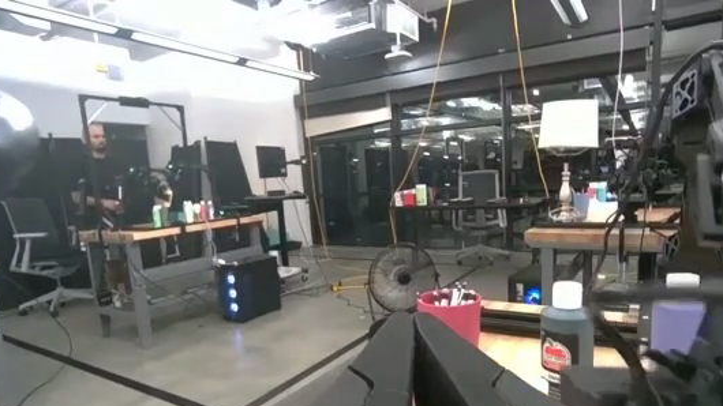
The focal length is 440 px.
Per the wrist feed, pointing the jaws at the dark label at <558, 349> needs a move down.
The depth at the dark label at <558, 349> is 426 millimeters.
The lateral shift required before the jaws line up with the dark label at <558, 349> is 164 millimeters right.
